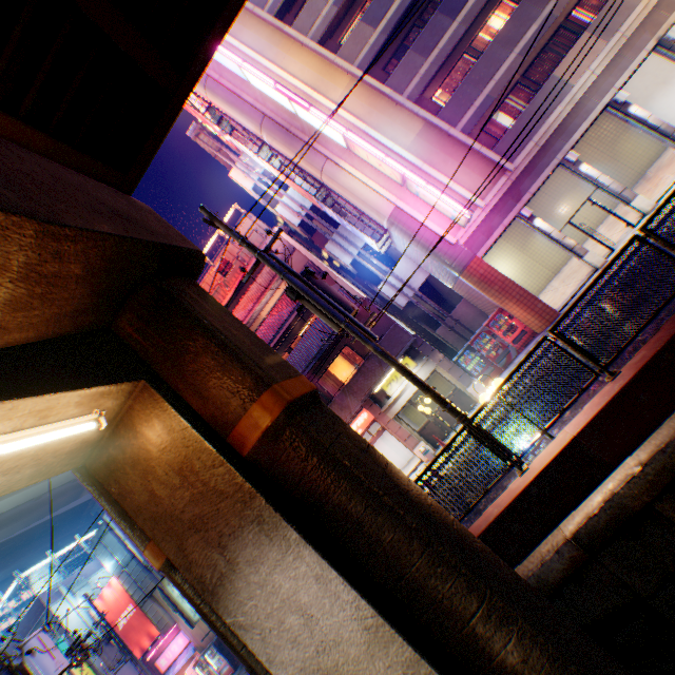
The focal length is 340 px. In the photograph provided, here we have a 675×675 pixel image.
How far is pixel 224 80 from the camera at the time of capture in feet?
61.3

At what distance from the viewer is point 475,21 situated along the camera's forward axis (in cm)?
1686

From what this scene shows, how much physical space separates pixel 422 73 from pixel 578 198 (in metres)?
12.9

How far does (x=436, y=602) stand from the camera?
3.84 m

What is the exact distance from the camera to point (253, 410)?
4.34 m

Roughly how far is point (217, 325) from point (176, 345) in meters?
0.63

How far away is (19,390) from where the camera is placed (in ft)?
10.1

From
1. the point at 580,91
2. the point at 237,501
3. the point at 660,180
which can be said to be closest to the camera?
the point at 237,501

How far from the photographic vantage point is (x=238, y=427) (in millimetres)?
4371

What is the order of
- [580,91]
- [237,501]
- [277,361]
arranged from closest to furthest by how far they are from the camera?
[237,501] → [277,361] → [580,91]

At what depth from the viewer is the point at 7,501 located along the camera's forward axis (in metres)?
30.4

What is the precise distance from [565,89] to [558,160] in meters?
3.00

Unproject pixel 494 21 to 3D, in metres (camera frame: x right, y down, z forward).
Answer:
(8.18, -16.50, 17.62)

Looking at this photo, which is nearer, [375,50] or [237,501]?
[237,501]

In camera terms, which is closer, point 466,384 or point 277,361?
point 277,361

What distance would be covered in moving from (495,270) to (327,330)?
841cm

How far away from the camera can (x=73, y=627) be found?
2270cm

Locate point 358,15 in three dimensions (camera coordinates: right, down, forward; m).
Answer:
(1.13, -17.65, 18.48)

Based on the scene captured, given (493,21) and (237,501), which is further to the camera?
(493,21)

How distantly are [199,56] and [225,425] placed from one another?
221 inches

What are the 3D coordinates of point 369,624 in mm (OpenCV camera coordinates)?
(347, 3097, 3637)

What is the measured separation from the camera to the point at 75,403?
3.63 meters

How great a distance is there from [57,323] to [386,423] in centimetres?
1498
